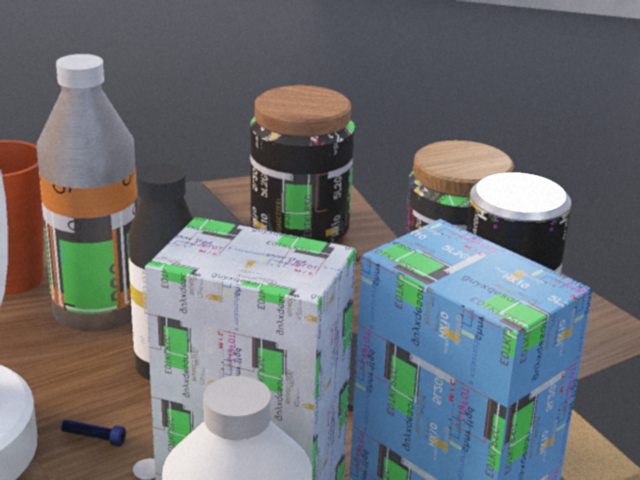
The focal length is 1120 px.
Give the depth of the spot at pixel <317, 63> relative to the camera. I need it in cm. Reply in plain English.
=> The camera is separated from the spot at pixel <317, 63> by 352.7 cm.
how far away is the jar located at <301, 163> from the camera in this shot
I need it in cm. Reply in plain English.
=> In this image, the depth of the jar located at <301, 163> is roughly 87.0 cm.
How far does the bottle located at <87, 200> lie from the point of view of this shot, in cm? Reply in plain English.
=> The z-distance from the camera to the bottle located at <87, 200> is 74.9 cm.
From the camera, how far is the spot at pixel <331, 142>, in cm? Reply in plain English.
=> The image puts the spot at pixel <331, 142> at a depth of 87.0 cm.
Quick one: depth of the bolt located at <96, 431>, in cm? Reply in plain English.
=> Judging by eye, the bolt located at <96, 431> is 68.4 cm from the camera.
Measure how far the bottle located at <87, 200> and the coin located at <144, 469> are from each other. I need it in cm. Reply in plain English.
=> The straight-line distance between the bottle located at <87, 200> and the coin located at <144, 469> is 19.0 cm.
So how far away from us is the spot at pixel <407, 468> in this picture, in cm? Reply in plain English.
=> The z-distance from the camera to the spot at pixel <407, 468> is 59.2 cm.
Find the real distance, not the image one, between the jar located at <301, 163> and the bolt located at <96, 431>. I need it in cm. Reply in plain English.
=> distance from the jar located at <301, 163> to the bolt located at <96, 431> is roughly 28.4 cm
